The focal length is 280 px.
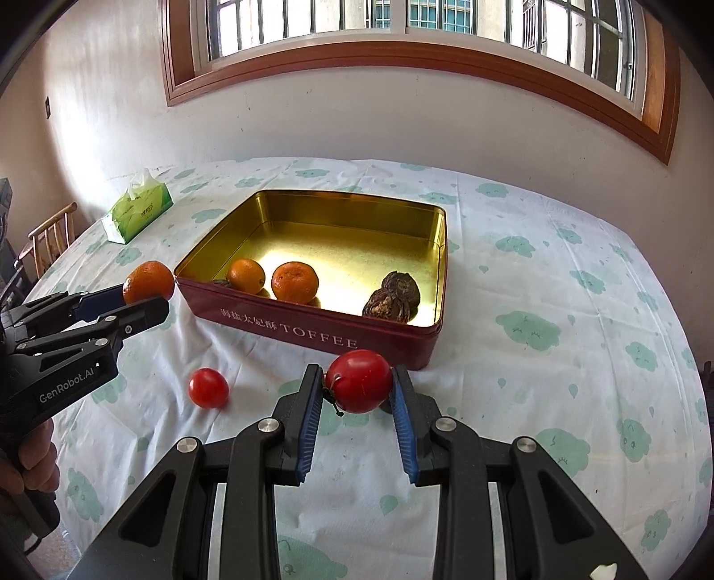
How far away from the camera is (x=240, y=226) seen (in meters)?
0.307

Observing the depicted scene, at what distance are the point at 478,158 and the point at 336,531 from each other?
705mm

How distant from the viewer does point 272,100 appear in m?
0.573

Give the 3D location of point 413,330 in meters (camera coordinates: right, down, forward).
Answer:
(0.037, 0.018, 0.173)

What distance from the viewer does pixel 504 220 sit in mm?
367

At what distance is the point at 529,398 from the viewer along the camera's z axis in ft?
0.587

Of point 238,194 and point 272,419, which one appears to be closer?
point 272,419

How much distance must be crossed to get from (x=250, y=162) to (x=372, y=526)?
69.0 cm

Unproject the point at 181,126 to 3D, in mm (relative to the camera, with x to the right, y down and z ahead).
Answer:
(-618, -627, 676)

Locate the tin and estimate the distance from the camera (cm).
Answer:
(338,338), 19.9 cm

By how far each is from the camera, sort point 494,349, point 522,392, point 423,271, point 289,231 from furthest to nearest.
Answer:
point 289,231 > point 423,271 > point 494,349 > point 522,392

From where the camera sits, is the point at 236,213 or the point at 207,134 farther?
the point at 207,134

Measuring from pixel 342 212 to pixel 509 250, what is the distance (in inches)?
8.71

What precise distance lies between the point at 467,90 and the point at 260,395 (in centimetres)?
67.4

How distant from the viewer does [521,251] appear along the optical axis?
0.311 meters

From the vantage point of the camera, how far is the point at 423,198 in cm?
40.4

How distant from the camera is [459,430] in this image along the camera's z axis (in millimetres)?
73

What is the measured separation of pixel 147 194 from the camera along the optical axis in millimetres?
373

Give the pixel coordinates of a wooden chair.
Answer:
(48, 236)

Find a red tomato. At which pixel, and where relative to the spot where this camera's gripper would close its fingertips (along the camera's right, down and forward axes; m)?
(359, 379), offset (0.000, -0.006, -0.023)
